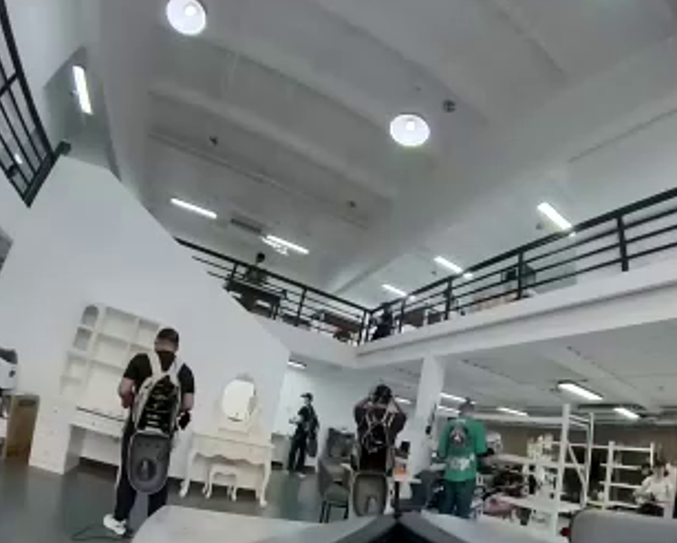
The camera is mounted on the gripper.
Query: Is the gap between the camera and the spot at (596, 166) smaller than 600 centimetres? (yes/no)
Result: Yes.
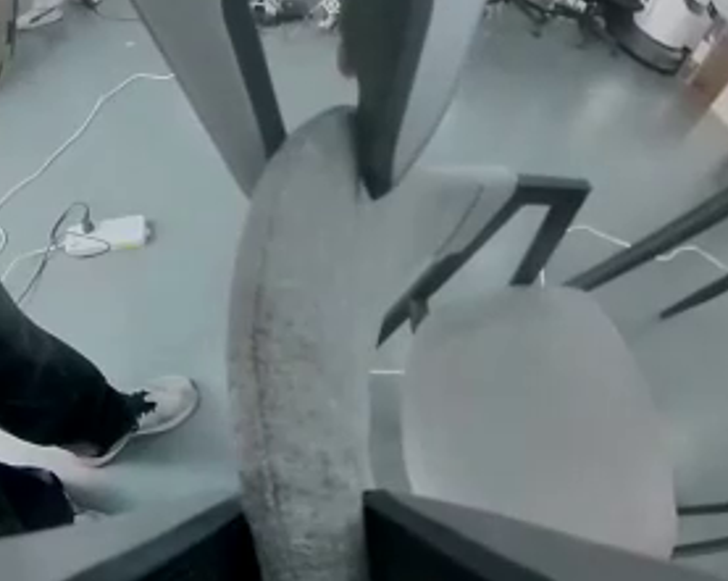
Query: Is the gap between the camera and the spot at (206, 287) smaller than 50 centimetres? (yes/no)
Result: No.
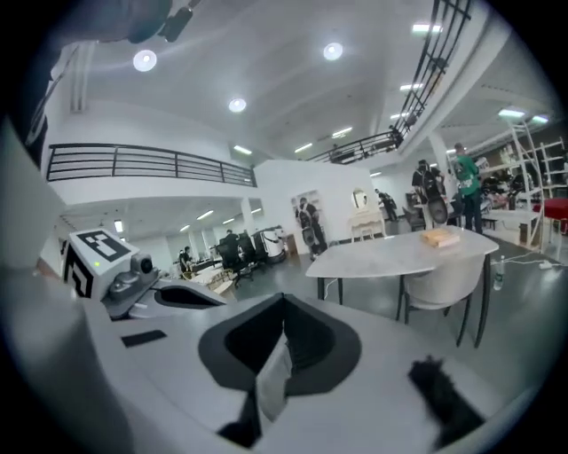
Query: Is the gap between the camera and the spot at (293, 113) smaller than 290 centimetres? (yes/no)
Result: No.
